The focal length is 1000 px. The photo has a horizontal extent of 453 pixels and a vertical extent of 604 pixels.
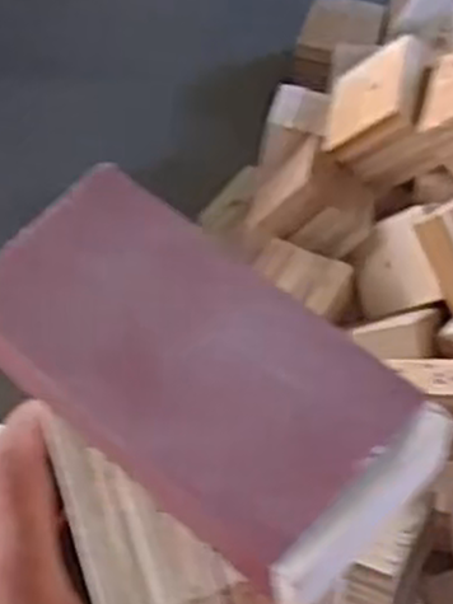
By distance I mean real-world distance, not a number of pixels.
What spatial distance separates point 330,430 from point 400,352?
0.580 metres

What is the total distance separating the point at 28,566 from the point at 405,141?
27.97 inches

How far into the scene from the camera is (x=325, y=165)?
3.249ft

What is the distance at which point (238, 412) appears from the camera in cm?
28.8

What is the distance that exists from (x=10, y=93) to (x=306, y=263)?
0.815 m

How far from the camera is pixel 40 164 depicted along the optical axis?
1.585 metres

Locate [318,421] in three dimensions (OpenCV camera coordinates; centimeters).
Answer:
(2.7, 3.5, 28.8)

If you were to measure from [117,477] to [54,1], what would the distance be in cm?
138.9

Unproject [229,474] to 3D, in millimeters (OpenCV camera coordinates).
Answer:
(1, 49, 280)

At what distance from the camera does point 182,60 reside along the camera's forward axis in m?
1.627

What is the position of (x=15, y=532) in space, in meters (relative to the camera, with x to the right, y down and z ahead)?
(-0.068, 0.075, 0.318)

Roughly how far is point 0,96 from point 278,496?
139.4 cm

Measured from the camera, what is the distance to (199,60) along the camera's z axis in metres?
1.629

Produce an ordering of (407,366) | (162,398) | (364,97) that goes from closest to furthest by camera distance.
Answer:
(162,398), (407,366), (364,97)

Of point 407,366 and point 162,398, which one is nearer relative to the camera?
point 162,398

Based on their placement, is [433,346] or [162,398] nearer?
[162,398]

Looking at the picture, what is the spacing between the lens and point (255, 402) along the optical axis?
11.40 inches

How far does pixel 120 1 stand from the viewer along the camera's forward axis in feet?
5.284

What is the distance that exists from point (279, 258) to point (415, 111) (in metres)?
0.180

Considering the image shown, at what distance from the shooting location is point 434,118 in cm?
91.1

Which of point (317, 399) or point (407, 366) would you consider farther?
point (407, 366)

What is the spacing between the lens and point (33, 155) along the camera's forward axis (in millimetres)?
1584

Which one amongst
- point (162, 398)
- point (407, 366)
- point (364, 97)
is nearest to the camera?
point (162, 398)
